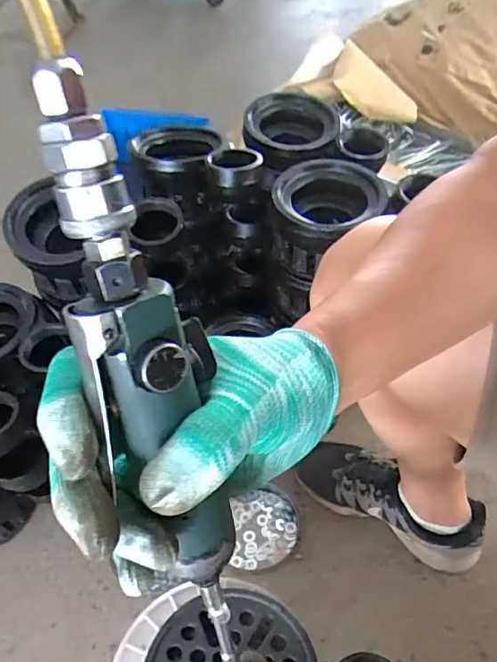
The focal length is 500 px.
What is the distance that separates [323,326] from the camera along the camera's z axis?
27.8cm

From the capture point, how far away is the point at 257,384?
218mm

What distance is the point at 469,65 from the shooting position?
120.0 centimetres

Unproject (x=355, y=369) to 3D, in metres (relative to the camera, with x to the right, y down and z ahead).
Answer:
(0.060, 0.023, 0.280)

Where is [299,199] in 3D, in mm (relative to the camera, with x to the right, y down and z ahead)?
(71, -176, 710)

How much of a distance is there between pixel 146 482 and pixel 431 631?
64.5cm

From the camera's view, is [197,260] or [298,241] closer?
[298,241]

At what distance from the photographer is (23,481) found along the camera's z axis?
2.038 feet

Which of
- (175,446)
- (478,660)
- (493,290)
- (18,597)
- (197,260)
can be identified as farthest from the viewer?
(197,260)

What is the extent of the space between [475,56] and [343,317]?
3.906ft

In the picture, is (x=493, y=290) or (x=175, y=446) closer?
(x=175, y=446)

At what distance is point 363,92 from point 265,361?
122.6 centimetres

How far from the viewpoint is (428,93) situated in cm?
136.9

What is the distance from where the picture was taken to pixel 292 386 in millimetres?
230

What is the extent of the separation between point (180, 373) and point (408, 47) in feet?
4.71

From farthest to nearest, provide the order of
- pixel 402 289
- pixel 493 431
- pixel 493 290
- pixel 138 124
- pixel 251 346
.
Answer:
pixel 138 124, pixel 493 431, pixel 493 290, pixel 402 289, pixel 251 346

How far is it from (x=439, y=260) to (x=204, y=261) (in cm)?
55.9

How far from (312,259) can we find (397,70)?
2.984 ft

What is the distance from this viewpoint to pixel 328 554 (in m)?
0.70

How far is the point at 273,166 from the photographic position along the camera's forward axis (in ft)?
2.51

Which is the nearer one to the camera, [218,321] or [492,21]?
[218,321]

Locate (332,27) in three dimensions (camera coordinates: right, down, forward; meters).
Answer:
(0.315, -1.109, 1.990)

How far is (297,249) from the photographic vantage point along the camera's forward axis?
0.67 m
